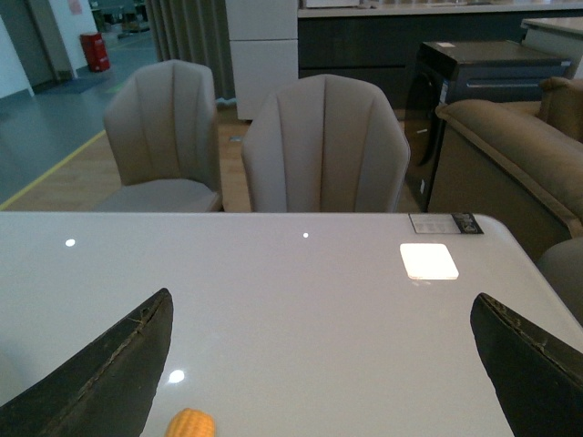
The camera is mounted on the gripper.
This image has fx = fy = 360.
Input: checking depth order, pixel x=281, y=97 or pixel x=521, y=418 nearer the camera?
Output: pixel x=521, y=418
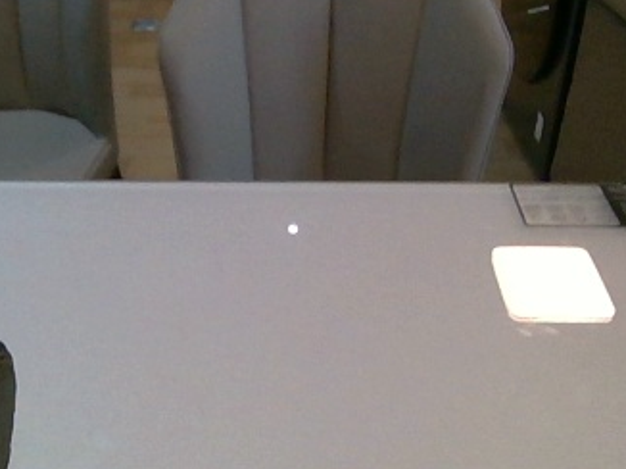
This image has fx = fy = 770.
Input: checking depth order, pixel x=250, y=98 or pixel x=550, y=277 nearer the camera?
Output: pixel x=550, y=277
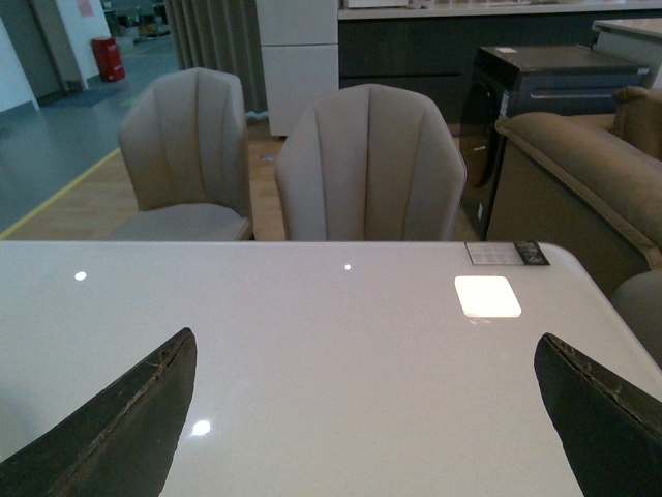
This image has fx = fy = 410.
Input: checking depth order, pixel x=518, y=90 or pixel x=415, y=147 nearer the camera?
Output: pixel x=415, y=147
